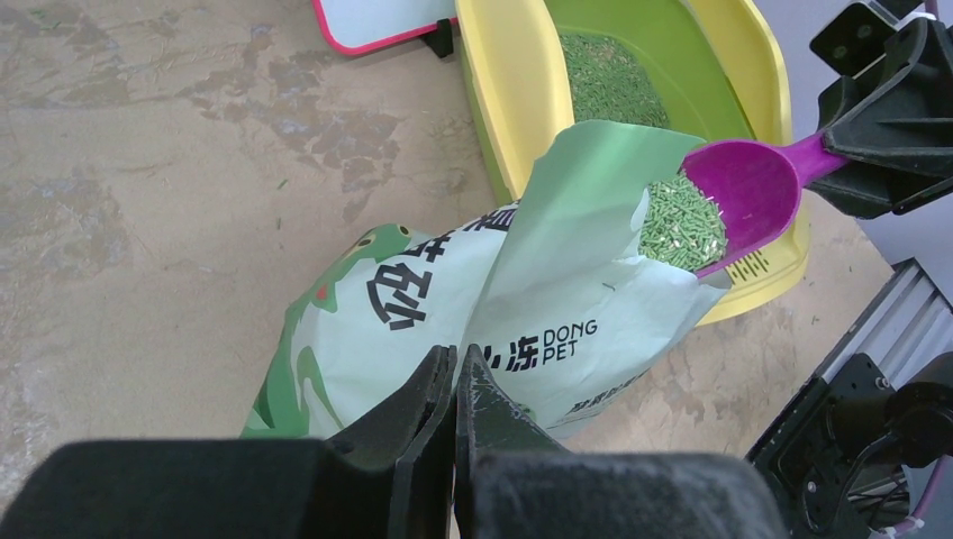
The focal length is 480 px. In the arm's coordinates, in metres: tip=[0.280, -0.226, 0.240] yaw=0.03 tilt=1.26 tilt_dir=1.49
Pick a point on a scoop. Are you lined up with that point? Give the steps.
Scoop: at (752, 174)
Spot straight below the gripper: (370, 429)
Gap right in the image ~ 0.158 m
Gap up in the image ~ 0.110 m
Image right, in the arm's axes = (cos(yaw), sin(yaw)) = (cos(0.03), sin(0.03)) = (1.000, 0.030)
Image up, in the arm's axes = (-sin(yaw), cos(yaw)) = (-0.030, 1.000)
Move = gap right * image right + gap up * image up = 0.158 * (1.000, 0.030) + 0.110 * (-0.030, 1.000) = (0.155, 0.115) m
Goal = tip + move = (0.280, -0.226) + (0.155, 0.115) = (0.435, -0.111) m
Length of the move = sqrt(0.155**2 + 0.115**2) = 0.193 m
Lined up (within 0.02 m)? 0.193 >= 0.02, so no
